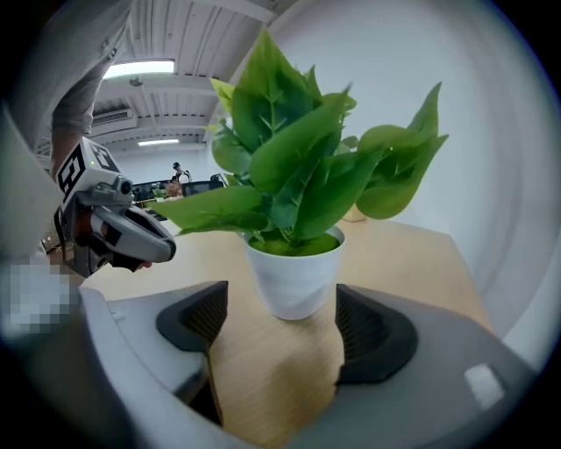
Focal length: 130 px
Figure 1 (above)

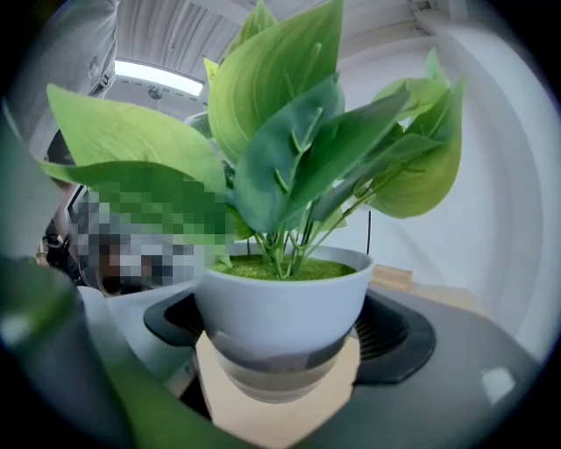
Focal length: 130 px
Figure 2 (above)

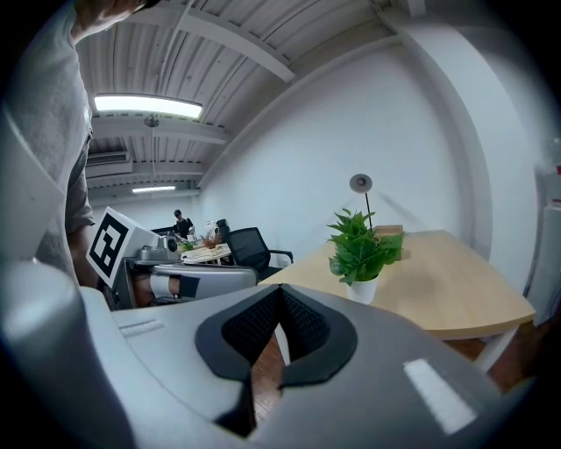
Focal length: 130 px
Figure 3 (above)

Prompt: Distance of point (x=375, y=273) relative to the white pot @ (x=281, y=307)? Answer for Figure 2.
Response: about 71.2 cm

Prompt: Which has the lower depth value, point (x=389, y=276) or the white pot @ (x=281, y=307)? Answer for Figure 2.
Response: the white pot @ (x=281, y=307)

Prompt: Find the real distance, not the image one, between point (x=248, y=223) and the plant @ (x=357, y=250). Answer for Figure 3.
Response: about 208.3 cm

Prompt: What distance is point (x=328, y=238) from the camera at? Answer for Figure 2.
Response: about 87.8 cm

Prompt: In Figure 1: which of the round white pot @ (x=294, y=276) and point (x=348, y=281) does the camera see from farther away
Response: point (x=348, y=281)

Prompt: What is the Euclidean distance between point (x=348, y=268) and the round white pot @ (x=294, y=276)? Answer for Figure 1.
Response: about 16.0 cm

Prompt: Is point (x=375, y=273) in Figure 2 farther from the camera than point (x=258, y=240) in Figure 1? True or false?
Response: true

